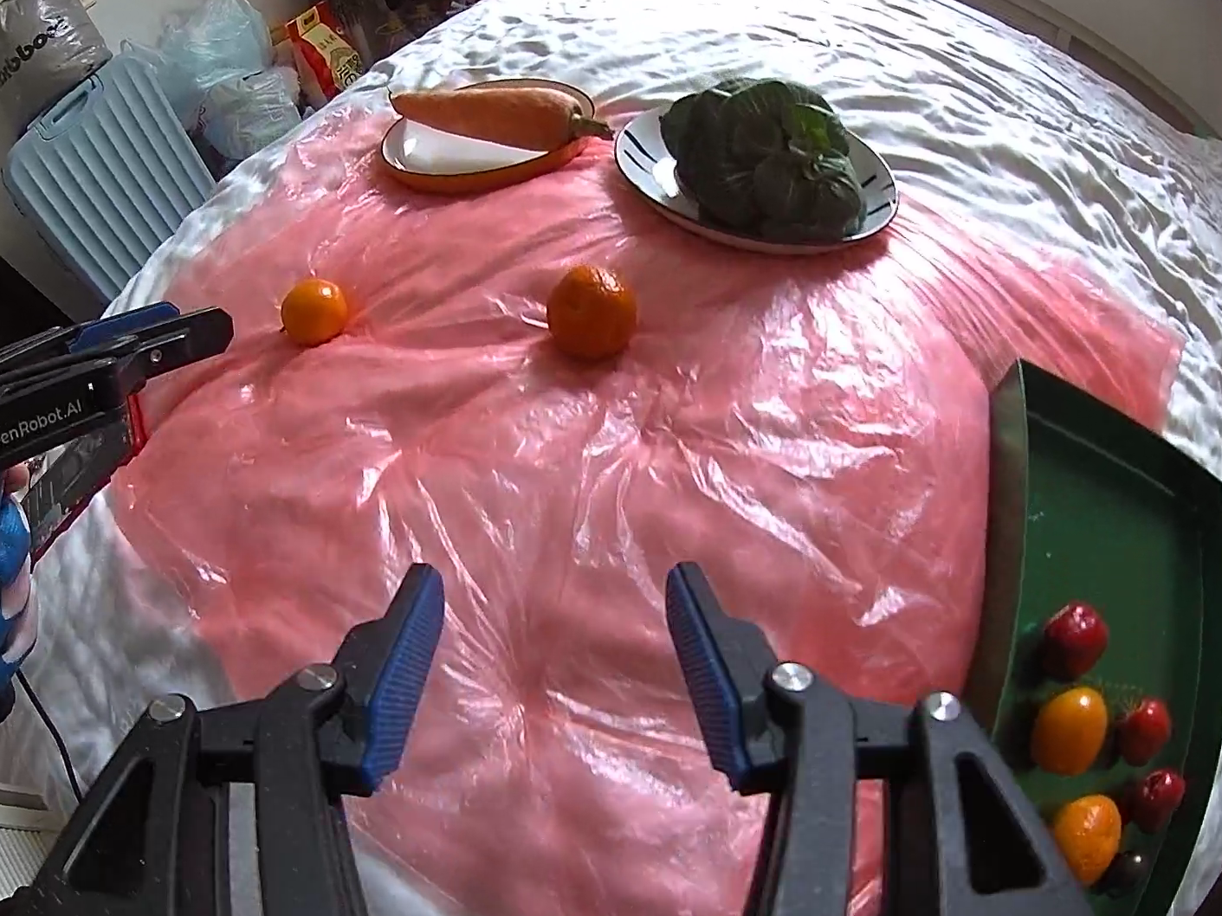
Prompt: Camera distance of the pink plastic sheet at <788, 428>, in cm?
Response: 20.4 centimeters.

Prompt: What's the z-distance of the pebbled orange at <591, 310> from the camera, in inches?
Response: 9.5 inches.

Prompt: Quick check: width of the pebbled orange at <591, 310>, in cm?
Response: 4.3 centimeters.

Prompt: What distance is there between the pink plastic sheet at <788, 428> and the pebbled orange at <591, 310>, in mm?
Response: 103 millimeters.

